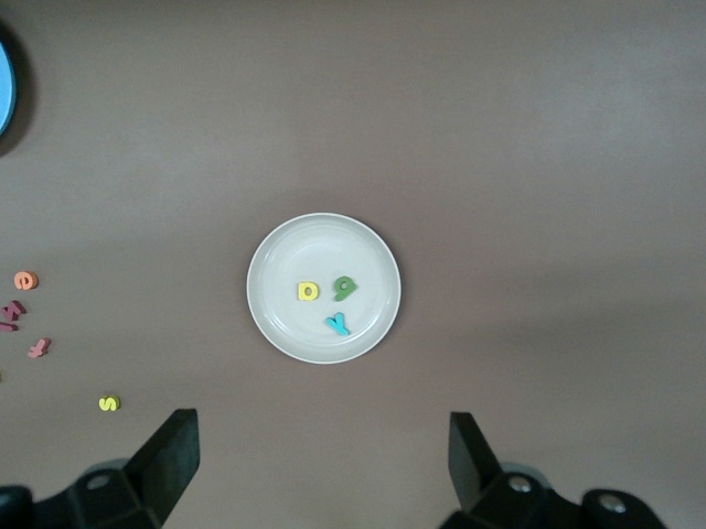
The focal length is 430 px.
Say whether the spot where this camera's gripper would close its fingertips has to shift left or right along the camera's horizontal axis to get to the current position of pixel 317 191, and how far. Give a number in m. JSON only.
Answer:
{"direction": "left", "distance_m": 0.039}

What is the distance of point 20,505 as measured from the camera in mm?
99

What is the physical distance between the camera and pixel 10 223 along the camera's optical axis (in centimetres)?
57.7

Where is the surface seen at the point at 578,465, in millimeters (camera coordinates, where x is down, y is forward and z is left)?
(284, 601, -317)

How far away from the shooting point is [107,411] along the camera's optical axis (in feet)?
2.021

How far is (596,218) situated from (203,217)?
514 mm

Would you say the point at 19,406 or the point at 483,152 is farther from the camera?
the point at 19,406

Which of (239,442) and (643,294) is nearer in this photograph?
(643,294)

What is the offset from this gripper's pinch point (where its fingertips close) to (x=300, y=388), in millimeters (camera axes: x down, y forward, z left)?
(112, 436, 67)

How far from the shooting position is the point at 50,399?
0.616 m

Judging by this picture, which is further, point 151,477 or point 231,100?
point 231,100

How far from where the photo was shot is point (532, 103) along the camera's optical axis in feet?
1.737

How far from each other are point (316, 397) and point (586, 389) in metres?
0.374

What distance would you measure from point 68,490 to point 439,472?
0.594 m

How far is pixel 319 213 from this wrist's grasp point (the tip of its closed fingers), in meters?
0.394

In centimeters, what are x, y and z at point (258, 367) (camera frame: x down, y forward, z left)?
(14.2, 59.7, 13.6)

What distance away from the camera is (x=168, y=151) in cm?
55.5

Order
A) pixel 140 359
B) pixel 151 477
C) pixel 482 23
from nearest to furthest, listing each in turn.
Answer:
pixel 151 477 < pixel 482 23 < pixel 140 359

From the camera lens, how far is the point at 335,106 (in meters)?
0.539

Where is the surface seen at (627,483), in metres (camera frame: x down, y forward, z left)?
(0.310, 0.602, -0.387)

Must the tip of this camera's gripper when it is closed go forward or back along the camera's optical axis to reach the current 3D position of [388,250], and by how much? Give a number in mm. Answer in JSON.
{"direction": "forward", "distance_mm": 376}

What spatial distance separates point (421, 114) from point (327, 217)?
0.177 metres

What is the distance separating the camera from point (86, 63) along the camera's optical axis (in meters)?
0.542

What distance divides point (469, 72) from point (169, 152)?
397 millimetres

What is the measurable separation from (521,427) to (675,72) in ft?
1.629

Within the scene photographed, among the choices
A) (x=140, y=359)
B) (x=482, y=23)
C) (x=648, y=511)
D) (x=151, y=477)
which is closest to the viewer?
(x=648, y=511)

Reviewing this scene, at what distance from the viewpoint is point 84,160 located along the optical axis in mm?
561
